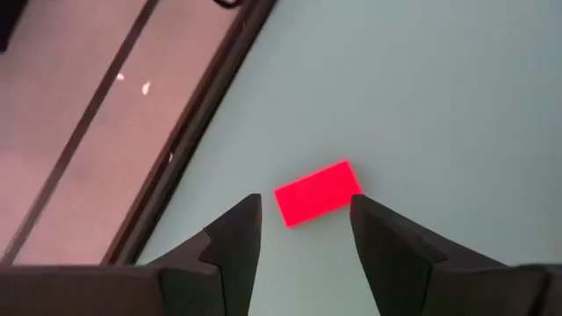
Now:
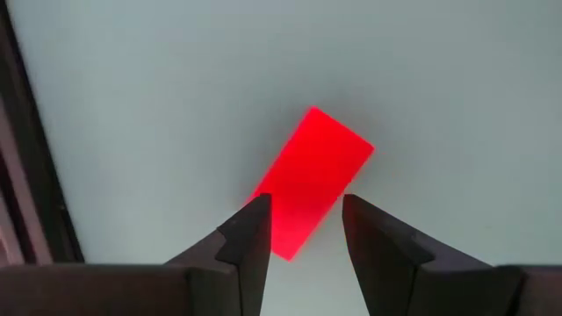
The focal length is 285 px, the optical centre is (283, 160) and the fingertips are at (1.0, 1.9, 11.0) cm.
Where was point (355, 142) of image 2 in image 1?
[354, 178]
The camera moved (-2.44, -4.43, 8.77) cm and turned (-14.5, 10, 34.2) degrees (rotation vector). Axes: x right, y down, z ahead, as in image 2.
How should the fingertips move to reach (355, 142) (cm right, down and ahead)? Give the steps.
Same point in image 1: (354, 178)
Lens distortion: small
Corrected for the turn = (354, 178) rotated by (14.5, -10, -34.2) degrees = (284, 81)
Shift in x = 284 - 355 = -71 px
Pixels from centre = 284 - 283 = 1 px
Depth = (focal length × move right - pixels from centre × move ahead) / shift = (285 × (-2.44) - 1 × 8.77) / (-71) = (-695.4 - 8.77) / (-71) = -704.17 / (-71) = 9.9 cm
Right of the camera = (x - centre x) × depth / focal length = (355 - 283) × 9.9 / 285 = 2.5 cm
Down from the camera = (y - centre y) × depth / focal length = (142 - 160) × 9.9 / 285 = -0.6 cm
Offset = (right, down, depth) - fingertips = (2.5, -0.6, 9.9) - (1.0, 1.9, 11.0) = (1.5, -2.5, -1.1) cm
Is that point where the fingertips would close? no
